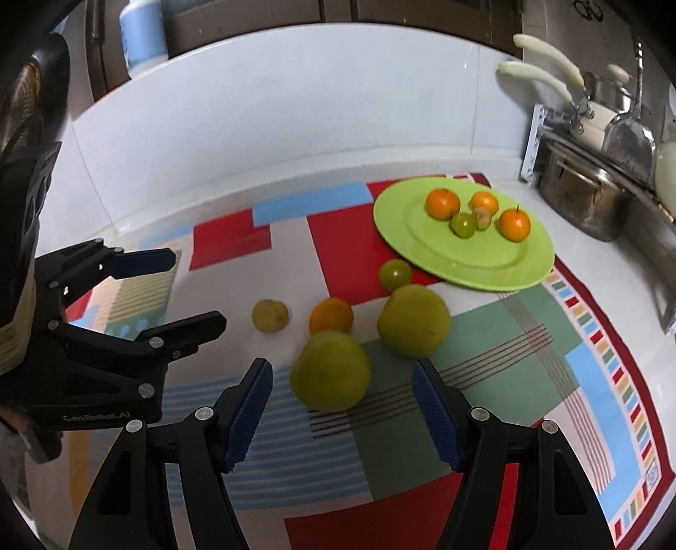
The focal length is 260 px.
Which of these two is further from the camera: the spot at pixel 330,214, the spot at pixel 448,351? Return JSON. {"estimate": "spot at pixel 330,214"}
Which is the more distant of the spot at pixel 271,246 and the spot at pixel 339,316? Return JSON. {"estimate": "spot at pixel 271,246"}
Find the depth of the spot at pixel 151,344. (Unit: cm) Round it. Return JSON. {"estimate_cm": 10}
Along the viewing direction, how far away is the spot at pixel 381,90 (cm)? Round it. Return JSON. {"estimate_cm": 26}
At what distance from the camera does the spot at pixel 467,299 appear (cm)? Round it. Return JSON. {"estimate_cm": 21}
